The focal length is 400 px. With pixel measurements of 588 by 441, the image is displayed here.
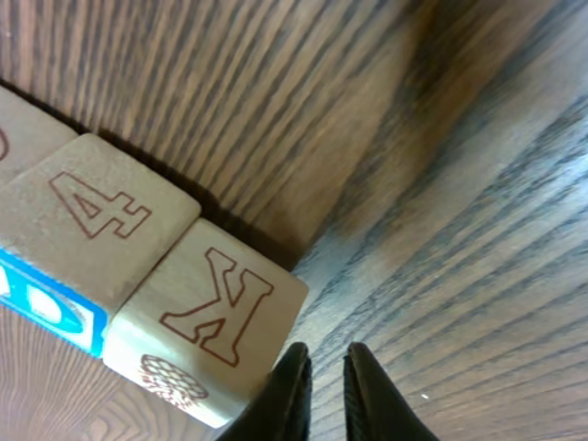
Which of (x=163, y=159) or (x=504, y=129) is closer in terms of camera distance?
(x=504, y=129)

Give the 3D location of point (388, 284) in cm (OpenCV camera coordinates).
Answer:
(2.3, 1.6, 9.6)

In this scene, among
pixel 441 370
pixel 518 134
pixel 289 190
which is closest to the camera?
pixel 518 134

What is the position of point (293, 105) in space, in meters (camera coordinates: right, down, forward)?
(0.000, -0.021, 0.072)

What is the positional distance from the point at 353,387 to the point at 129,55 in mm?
77

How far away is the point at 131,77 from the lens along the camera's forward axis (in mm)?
80

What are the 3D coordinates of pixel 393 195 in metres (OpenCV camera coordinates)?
(0.020, -0.005, 0.078)

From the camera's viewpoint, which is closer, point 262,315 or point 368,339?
point 262,315

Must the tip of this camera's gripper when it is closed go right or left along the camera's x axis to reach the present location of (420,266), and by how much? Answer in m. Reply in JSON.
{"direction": "right", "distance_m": 0.021}

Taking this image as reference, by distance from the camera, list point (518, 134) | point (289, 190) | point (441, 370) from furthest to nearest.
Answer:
1. point (441, 370)
2. point (289, 190)
3. point (518, 134)

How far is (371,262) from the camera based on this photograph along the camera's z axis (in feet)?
0.304

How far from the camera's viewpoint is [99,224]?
0.274 ft

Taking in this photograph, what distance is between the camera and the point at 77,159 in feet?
0.291

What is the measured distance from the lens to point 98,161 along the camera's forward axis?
9.0cm

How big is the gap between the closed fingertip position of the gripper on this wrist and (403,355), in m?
0.033

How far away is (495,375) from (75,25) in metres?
0.129

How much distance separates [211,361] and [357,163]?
0.048 m

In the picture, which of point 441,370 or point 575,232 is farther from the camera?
point 441,370

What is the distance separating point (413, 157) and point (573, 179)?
1.05 inches

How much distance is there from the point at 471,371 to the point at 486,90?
0.084 m

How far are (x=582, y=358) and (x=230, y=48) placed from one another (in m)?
0.105

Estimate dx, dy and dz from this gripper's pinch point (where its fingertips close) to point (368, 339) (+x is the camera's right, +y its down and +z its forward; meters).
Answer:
(0.015, 0.001, 0.021)

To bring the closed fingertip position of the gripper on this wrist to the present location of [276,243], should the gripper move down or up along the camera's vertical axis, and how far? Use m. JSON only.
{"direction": "up", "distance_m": 0.029}

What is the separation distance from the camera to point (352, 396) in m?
0.079

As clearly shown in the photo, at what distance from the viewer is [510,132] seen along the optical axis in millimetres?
61

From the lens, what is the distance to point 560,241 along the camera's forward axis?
0.071 metres

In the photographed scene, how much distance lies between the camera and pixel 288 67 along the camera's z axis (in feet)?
0.221
